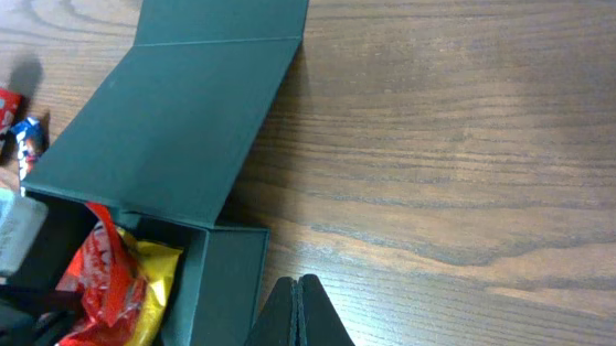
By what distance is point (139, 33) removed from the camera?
1.234 ft

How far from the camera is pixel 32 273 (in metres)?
0.30

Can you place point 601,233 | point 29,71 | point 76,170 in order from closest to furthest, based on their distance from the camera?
point 601,233 → point 76,170 → point 29,71

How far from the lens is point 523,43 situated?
24.8 centimetres

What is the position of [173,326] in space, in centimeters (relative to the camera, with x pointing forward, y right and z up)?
(30.7, -11.7, -13.5)

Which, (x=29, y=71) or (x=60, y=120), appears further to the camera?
(x=29, y=71)

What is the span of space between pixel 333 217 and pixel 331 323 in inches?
8.22

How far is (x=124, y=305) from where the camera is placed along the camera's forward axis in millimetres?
271

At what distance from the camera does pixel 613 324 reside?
21.0 centimetres

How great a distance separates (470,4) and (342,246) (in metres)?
0.20

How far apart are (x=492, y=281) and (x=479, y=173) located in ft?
0.23

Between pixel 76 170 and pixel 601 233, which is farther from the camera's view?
pixel 76 170

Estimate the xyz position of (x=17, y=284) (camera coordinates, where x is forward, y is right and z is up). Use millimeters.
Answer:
(287, -243, -94)

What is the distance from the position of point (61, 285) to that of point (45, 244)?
0.06 metres

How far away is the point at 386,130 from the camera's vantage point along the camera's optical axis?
0.890 ft

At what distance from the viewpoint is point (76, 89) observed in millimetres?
402

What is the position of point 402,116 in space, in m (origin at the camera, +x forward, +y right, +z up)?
(0.269, 0.070, 0.042)

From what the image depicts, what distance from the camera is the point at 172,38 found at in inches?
14.06

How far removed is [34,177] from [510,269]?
364 millimetres

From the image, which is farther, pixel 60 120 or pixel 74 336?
pixel 60 120

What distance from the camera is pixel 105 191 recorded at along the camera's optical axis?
256 mm

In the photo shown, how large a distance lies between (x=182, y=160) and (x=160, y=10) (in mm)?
213

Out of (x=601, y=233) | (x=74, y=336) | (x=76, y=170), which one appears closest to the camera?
(x=601, y=233)
